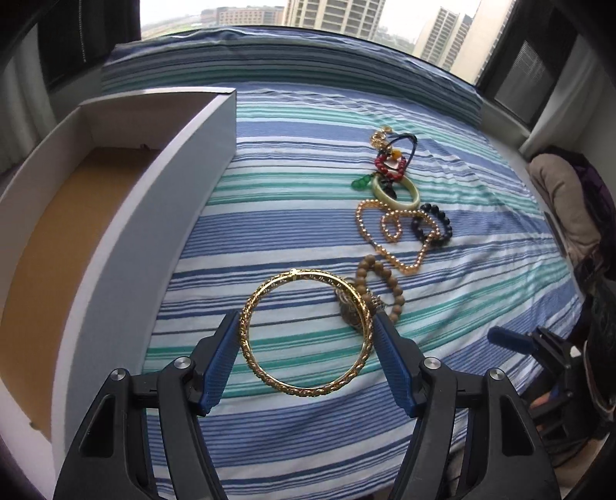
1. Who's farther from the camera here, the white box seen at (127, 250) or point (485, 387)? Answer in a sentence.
The white box seen at (127, 250), it's more distant.
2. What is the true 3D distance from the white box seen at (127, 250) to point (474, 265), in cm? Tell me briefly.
40.3 cm or so.
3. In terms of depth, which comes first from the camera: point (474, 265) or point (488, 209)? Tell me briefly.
point (474, 265)
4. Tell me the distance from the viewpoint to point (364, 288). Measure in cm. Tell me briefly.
Roughly 23.3 cm.
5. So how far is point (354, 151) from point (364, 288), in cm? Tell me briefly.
Best guess: 23.9 cm.
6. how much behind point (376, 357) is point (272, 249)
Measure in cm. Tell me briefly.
Close to 4.0 cm.
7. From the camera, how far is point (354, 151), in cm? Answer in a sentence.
It's roughly 35.8 cm from the lens.
